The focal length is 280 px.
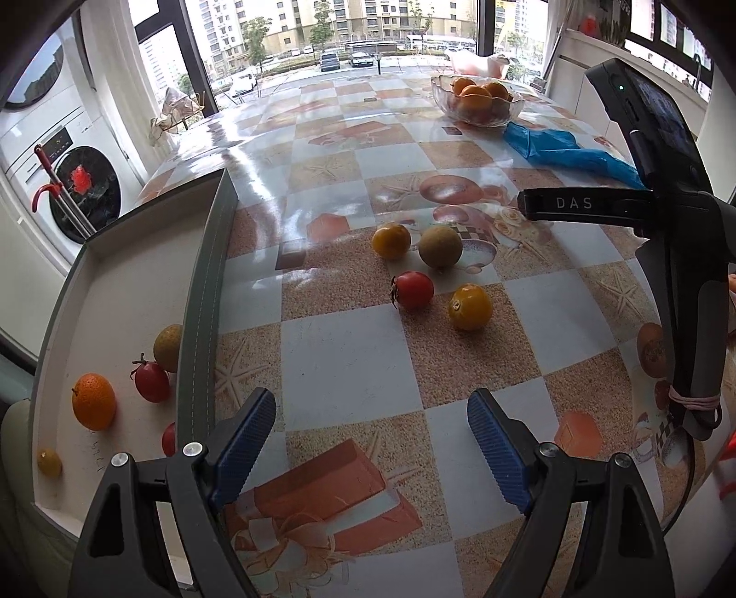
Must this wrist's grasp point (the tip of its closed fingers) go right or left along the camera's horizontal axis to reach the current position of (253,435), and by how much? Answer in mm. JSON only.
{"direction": "left", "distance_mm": 42}

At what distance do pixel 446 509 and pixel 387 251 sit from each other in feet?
0.455

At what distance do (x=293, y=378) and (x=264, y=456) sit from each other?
0.042 m

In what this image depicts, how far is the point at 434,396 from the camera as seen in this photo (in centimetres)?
12.7

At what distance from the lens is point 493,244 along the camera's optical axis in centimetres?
17.4

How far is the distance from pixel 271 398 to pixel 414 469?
0.226 feet

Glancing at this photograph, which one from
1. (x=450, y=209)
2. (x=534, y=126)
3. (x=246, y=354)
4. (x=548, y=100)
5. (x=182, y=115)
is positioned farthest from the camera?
(x=182, y=115)

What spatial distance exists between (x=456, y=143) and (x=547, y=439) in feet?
0.925

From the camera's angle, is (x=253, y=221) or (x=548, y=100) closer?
(x=253, y=221)

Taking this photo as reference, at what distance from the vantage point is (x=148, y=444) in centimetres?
11.5

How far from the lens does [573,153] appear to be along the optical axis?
8.36 inches

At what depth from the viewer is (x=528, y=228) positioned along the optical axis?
0.180 m

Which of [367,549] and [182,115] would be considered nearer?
[367,549]

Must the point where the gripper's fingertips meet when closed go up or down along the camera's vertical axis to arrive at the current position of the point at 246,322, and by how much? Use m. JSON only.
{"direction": "up", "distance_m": 0.030}

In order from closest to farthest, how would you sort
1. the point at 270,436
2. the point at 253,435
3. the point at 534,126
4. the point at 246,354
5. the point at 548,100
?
the point at 253,435, the point at 270,436, the point at 246,354, the point at 534,126, the point at 548,100

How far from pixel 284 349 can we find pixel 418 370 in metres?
0.070

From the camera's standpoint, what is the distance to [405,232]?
161mm

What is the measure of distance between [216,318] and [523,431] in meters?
0.167

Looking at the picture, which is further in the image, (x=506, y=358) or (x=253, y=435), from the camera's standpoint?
(x=506, y=358)

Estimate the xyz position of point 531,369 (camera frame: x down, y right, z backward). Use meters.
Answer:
(0.028, 0.083, -0.128)

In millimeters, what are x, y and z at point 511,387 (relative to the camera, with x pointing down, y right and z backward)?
(35, 69, -125)

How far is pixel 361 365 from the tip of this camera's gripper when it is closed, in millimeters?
14

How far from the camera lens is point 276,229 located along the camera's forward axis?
7.76 inches

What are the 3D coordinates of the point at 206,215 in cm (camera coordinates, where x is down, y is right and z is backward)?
(-9.1, -15.0, -21.6)

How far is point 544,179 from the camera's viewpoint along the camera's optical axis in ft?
0.707

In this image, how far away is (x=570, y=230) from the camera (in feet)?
0.583

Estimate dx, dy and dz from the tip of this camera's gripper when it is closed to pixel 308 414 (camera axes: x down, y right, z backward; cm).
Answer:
(1.2, -2.9, 0.4)
